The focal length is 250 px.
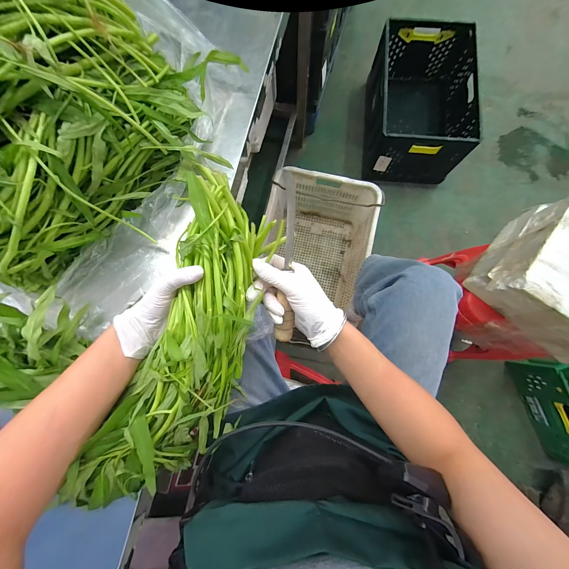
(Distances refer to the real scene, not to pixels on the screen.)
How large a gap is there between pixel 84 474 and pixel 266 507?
196 mm

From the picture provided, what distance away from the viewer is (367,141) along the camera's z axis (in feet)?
3.977

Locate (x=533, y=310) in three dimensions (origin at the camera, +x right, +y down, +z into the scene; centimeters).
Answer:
(53.8, 5.6, 53.5)

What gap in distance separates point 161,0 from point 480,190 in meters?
1.469

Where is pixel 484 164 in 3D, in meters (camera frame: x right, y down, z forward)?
(1.027, -0.616, 1.274)

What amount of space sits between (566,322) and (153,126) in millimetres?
791

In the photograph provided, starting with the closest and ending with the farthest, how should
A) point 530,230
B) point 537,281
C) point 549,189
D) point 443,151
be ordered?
point 537,281 < point 530,230 < point 443,151 < point 549,189

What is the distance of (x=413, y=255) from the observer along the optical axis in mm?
1147

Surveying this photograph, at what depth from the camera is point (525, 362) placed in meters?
0.987

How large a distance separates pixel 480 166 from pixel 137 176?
159.4 cm

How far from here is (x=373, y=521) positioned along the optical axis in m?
0.249

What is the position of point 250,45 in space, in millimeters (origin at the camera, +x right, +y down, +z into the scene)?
(-62, -432, 447)

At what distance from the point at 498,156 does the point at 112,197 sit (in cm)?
173.6

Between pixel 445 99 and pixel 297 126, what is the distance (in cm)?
79.6

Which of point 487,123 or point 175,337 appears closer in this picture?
point 175,337

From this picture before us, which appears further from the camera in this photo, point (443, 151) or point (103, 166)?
point (443, 151)

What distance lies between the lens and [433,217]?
1.260 m

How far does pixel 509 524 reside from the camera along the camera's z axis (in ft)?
0.670

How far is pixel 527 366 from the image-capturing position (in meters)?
0.973

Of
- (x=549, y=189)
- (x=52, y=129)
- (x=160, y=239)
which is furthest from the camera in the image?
(x=549, y=189)

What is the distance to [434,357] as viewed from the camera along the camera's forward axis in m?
0.384

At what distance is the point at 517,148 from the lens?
1273 mm

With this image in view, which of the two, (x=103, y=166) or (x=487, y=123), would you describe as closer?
(x=103, y=166)
